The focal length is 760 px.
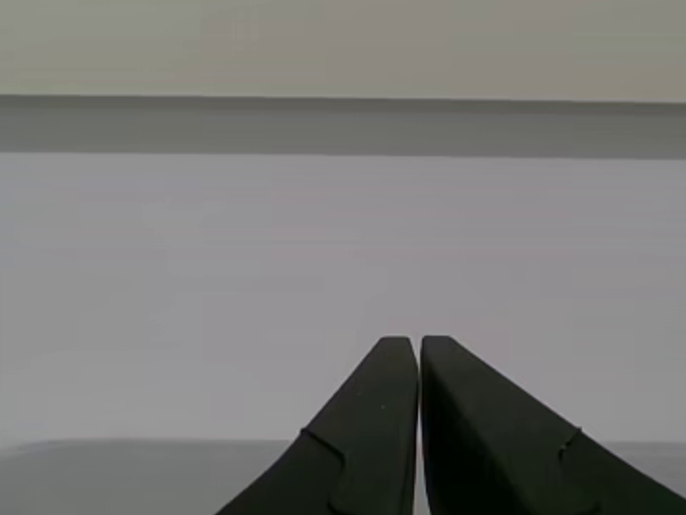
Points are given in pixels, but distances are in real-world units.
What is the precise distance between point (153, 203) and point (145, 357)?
122 millimetres

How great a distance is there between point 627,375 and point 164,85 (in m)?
0.39

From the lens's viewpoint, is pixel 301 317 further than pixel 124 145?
Yes

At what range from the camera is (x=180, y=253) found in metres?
0.53

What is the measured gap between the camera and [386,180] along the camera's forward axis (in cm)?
50.9

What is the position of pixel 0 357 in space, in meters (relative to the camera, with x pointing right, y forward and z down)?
(-0.253, 0.560, 0.074)

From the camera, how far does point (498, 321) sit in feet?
1.82

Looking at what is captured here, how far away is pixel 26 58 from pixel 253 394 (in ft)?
0.94

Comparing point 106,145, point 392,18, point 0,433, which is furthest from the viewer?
point 0,433

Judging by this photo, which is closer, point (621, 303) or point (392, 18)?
point (392, 18)

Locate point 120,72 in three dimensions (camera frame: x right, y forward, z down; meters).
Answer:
(-0.128, 0.434, -0.107)

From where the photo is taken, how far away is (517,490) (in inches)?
2.51

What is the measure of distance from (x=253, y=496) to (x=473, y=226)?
47.3 centimetres

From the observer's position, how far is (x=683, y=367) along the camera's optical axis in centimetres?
57.2

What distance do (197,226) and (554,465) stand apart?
47.0cm

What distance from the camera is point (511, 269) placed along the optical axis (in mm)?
538

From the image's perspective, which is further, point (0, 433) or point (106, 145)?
point (0, 433)

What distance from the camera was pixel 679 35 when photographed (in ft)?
1.42

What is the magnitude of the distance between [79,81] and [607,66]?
1.006 ft

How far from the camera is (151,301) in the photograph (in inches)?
21.37

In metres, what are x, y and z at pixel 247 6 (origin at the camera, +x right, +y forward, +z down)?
(-0.053, 0.420, -0.140)

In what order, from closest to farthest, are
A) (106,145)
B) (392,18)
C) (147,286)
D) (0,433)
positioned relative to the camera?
(392,18) → (106,145) → (147,286) → (0,433)

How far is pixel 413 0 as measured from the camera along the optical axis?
42.0 cm
